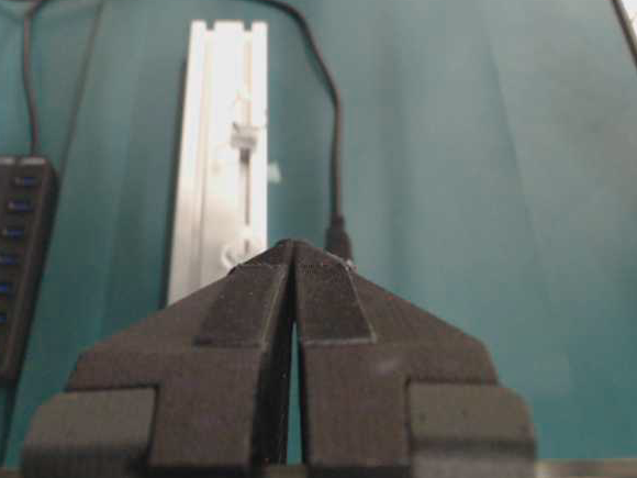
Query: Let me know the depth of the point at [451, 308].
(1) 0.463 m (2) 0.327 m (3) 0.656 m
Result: 1
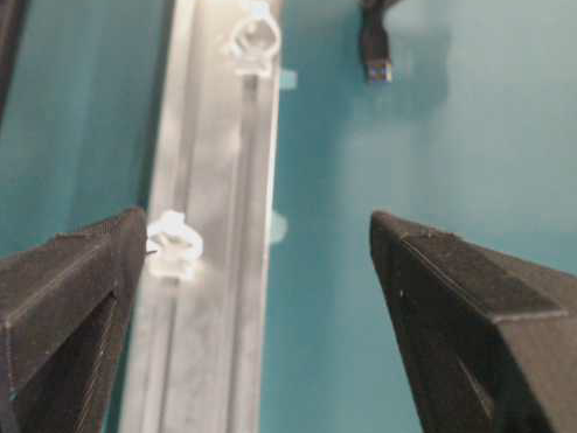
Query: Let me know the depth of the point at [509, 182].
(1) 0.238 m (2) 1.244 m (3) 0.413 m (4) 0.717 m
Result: 3
